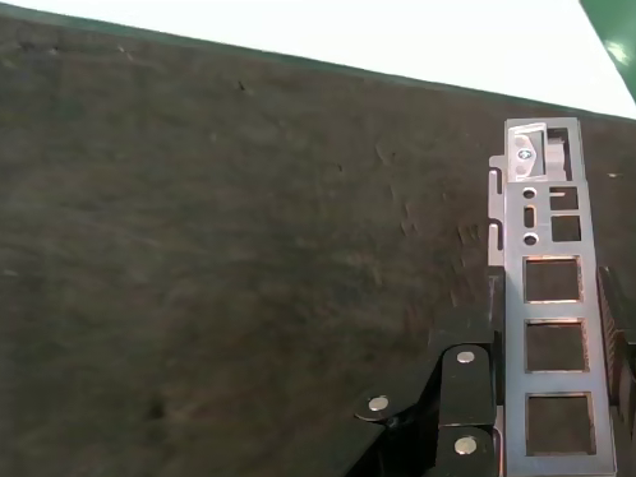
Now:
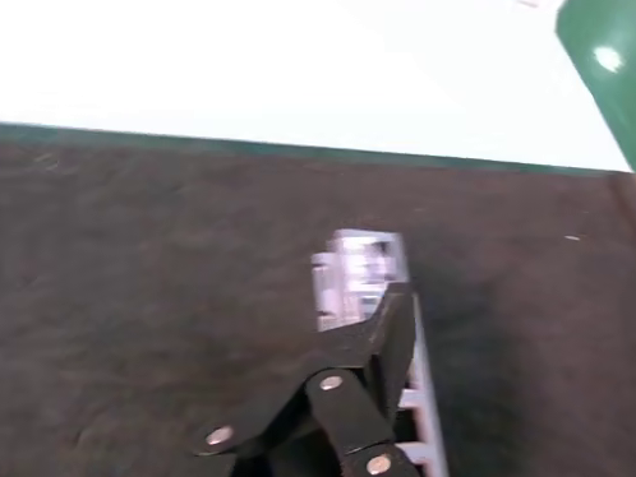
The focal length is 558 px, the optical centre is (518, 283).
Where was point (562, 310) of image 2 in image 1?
[604, 238]
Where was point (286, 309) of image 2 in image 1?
[347, 207]
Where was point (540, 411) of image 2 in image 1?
hidden
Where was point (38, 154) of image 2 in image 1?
[114, 46]
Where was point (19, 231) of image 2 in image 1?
[100, 110]
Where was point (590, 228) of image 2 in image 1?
[628, 168]
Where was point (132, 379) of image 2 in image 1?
[208, 252]
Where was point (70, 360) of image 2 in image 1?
[151, 228]
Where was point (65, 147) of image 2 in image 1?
[138, 42]
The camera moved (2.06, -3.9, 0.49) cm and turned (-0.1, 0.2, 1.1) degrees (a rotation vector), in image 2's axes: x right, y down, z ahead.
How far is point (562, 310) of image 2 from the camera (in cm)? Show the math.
Same point in image 1: (604, 238)
Lens distortion: small
Corrected for the turn = (604, 238) rotated by (0.1, -0.2, -1.1) degrees = (601, 235)
Parallax in y = 235 - 310 = -75 px
Pixels from centre = 235 - 283 = -48 px
Depth = (focal length * move down - pixels from centre * move ahead) / parallax = (558 * (-3.9) - (-48) * 0.49) / (-75) = (-2176.2 - (-23.52)) / (-75) = -2152.68 / (-75) = 28.7 cm
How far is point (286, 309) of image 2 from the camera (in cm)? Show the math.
Same point in image 1: (347, 207)
Lens distortion: small
Corrected for the turn = (347, 207) rotated by (0.1, -0.2, -1.1) degrees = (343, 209)
Parallax in y = 209 - 309 = -100 px
Pixels from centre = 209 - 283 = -74 px
Depth = (focal length * move down - pixels from centre * move ahead) / parallax = (558 * (-3.9) - (-74) * 0.49) / (-100) = (-2176.2 - (-36.26)) / (-100) = -2139.94 / (-100) = 21.4 cm
